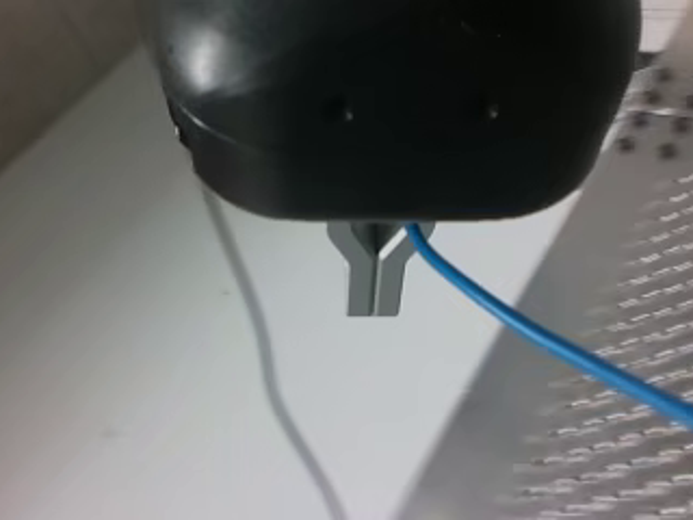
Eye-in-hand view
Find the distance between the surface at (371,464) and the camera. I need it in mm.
1099
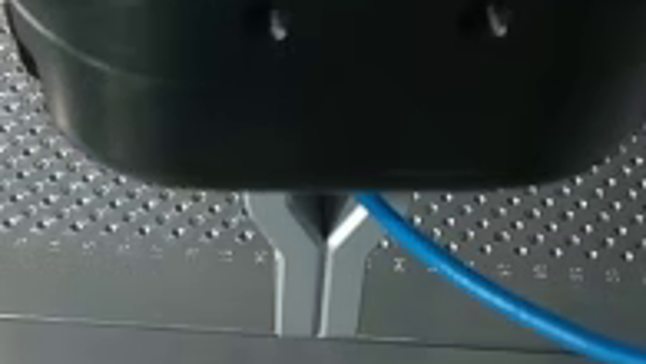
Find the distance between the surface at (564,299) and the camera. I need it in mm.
572
